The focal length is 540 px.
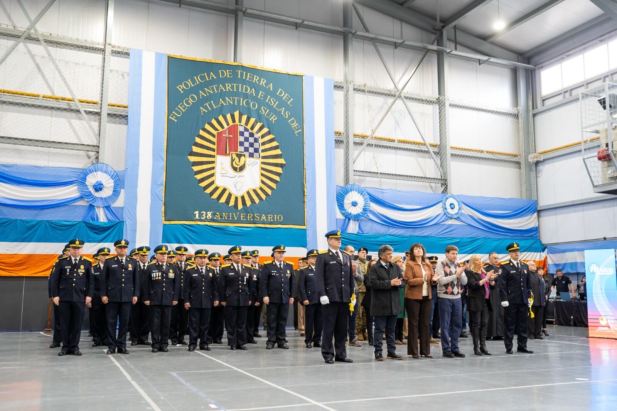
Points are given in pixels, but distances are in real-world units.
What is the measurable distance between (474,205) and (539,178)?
3248 millimetres

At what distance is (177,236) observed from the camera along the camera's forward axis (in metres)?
13.1

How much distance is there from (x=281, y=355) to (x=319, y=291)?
57.3 inches

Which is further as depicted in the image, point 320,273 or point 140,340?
point 140,340

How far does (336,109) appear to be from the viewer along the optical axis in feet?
53.2

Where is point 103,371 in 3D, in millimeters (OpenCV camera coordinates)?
(-2256, 1828, 5879)

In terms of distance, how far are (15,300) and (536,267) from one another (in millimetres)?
11493

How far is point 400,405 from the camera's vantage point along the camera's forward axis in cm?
428

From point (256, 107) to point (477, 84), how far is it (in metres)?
8.71

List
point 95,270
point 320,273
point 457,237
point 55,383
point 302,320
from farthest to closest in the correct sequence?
point 457,237
point 302,320
point 95,270
point 320,273
point 55,383

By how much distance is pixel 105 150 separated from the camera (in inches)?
530

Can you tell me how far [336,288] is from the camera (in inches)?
269

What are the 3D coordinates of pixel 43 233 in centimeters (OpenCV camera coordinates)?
(-601, 64, 1212)

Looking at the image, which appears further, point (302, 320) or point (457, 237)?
point (457, 237)

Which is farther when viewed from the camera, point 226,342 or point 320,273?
point 226,342

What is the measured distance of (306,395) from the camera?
4.59 metres

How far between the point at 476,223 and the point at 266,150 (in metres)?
7.36

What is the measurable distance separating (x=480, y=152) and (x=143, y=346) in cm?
1333

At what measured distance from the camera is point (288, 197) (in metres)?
14.3

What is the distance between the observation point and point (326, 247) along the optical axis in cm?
1455

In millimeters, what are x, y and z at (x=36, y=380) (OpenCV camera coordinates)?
(-2714, 1745, 5340)

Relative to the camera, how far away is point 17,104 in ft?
42.3

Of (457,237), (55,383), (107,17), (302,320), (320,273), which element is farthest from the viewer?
(457,237)
